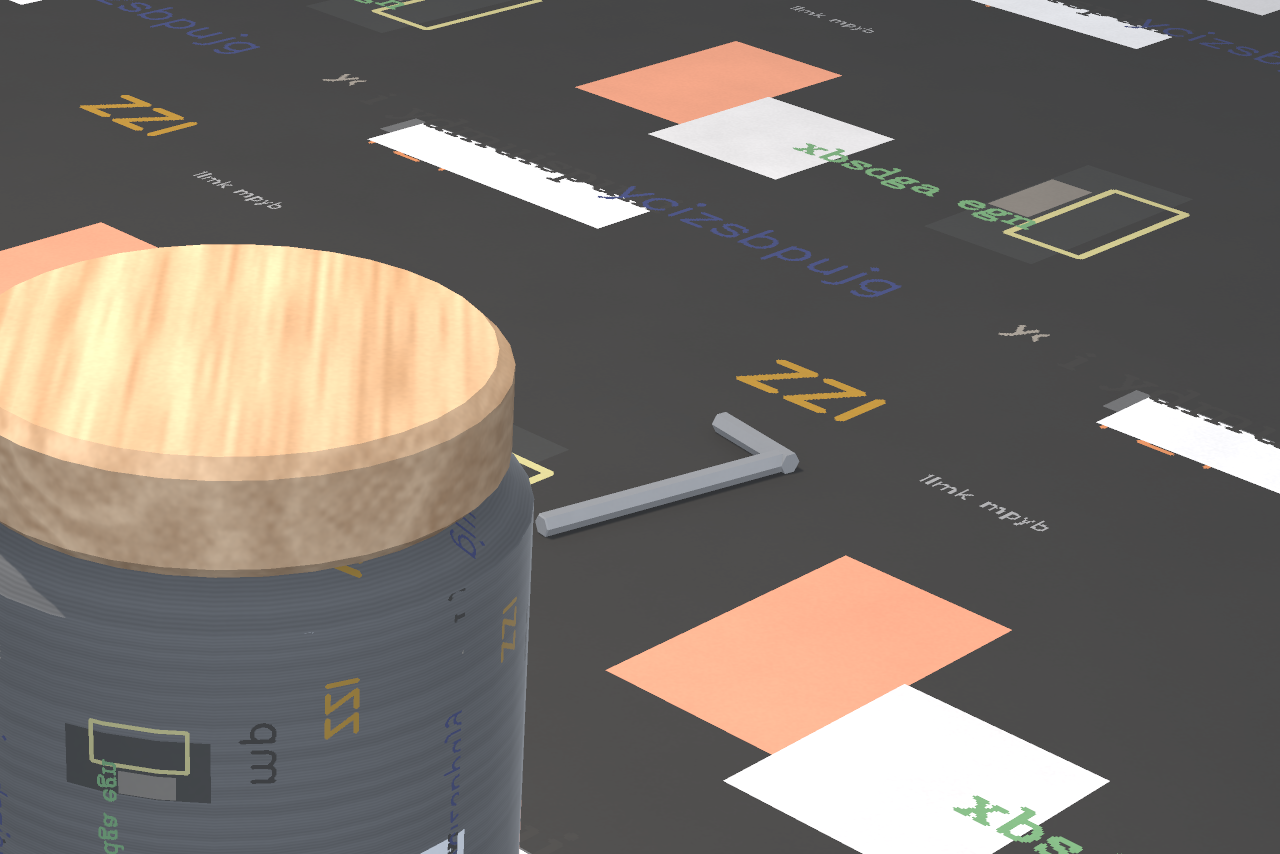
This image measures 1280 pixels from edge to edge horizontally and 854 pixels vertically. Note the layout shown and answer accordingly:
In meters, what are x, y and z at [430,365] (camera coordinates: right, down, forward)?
(-0.025, -0.007, 0.360)

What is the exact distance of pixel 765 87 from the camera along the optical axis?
0.814 m

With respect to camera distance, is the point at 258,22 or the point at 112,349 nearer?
the point at 112,349

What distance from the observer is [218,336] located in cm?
36.5

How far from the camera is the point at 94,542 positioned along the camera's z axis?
0.339 meters

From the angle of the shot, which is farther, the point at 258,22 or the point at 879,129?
the point at 258,22

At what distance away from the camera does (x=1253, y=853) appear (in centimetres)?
47.9

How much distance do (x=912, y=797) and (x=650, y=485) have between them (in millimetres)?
111

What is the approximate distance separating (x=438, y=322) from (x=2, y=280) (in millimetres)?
314

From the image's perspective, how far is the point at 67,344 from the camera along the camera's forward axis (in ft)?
1.182

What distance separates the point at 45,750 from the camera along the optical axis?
350mm

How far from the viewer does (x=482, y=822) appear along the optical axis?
37.1 cm

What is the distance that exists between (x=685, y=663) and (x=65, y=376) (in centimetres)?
19.4

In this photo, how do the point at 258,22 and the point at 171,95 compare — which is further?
the point at 258,22

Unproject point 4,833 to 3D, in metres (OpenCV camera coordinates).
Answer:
(-0.075, 0.048, 0.359)

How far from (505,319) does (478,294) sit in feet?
0.049

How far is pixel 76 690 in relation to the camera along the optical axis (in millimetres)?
344
